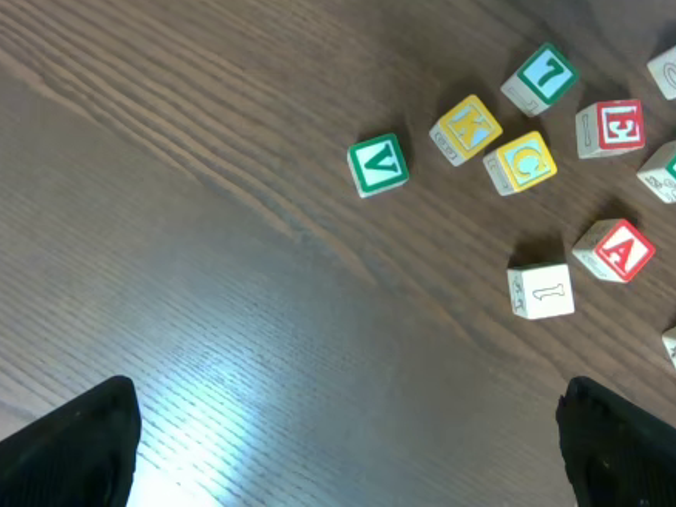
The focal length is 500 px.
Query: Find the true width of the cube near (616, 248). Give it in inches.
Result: Approximately 1.5 inches.
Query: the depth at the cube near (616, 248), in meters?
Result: 0.306 meters or so.
